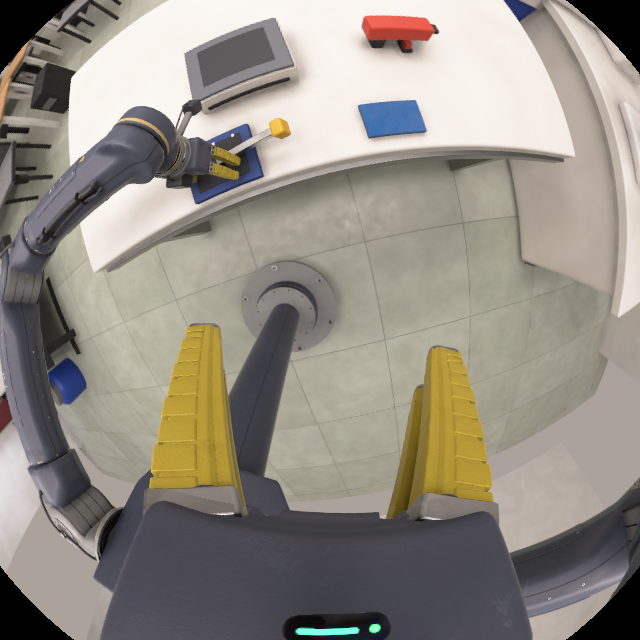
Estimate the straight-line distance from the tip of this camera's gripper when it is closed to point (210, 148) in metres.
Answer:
0.376

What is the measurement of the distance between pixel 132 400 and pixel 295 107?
256.4 cm

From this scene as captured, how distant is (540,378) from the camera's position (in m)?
1.603

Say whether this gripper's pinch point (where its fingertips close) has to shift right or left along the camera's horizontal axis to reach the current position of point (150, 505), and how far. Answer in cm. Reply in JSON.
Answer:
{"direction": "left", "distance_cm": 4.2}

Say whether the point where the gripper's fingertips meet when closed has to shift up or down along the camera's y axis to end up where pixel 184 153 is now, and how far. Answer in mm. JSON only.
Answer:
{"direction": "up", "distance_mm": 258}

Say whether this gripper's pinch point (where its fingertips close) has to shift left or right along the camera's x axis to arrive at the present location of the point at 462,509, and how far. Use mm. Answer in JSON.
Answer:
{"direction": "right", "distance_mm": 35}

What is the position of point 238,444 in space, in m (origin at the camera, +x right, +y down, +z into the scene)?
(-0.168, 0.257, 0.439)

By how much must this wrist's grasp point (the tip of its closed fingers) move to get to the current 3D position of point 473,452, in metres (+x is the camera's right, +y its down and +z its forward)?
(0.049, 0.016, -0.083)

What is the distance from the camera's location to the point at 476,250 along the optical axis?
3.951ft

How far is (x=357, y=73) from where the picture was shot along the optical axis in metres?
0.323

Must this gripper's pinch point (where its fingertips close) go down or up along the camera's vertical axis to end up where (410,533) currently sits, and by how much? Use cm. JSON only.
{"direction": "down", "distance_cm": 2.0}

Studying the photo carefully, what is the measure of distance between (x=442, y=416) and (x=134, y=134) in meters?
0.337

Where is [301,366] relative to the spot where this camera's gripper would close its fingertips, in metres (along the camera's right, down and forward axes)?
(-0.121, 0.269, 1.389)

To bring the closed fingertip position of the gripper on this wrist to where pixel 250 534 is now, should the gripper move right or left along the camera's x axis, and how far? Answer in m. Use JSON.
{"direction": "left", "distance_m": 0.017}

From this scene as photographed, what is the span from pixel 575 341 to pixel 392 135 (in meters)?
2.674

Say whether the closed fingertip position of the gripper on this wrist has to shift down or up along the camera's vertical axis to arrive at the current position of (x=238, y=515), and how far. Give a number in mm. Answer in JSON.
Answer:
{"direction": "down", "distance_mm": 17}

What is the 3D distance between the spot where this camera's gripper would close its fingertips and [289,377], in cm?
148.3

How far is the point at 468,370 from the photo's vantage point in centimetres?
154.2

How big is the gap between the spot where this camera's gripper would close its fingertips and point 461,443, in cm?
9.2

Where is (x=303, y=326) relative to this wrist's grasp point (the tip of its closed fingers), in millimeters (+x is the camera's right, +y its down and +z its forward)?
(-88, 6, 1122)
